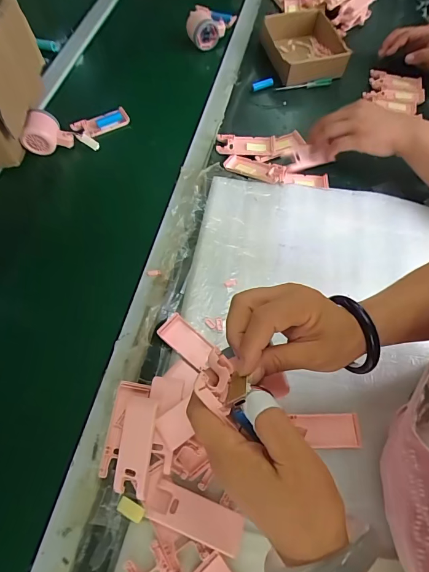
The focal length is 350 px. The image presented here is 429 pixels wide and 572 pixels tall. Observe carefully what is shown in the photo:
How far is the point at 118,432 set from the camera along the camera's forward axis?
1.344 ft

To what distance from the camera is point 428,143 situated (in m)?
0.523

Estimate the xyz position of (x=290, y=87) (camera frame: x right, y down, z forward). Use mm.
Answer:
(157, -410, 718)

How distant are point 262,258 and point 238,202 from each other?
0.347ft

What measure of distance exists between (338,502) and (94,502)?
0.982ft

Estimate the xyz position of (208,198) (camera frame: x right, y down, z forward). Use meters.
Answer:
(-0.010, -0.142, 0.565)

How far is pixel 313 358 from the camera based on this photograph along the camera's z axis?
0.259m

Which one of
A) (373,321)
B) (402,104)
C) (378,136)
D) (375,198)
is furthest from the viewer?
(402,104)

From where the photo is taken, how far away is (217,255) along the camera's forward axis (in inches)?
20.69

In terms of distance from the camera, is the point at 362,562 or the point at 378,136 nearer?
the point at 362,562

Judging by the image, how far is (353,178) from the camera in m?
0.615

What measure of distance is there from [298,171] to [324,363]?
442 mm

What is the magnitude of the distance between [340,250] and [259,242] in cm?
13.0

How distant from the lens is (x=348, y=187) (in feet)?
1.977

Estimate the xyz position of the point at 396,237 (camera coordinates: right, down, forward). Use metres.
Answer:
(0.291, -0.077, 0.557)

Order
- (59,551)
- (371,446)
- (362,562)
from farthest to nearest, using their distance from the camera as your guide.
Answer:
1. (371,446)
2. (59,551)
3. (362,562)

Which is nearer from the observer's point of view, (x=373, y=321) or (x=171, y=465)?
(x=373, y=321)

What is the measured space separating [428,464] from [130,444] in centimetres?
29.3

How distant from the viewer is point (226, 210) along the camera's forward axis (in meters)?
0.561

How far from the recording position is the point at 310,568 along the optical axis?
0.191 metres

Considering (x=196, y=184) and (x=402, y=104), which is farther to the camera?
(x=402, y=104)

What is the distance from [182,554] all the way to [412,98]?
86.9 cm

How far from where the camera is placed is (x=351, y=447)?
0.421m
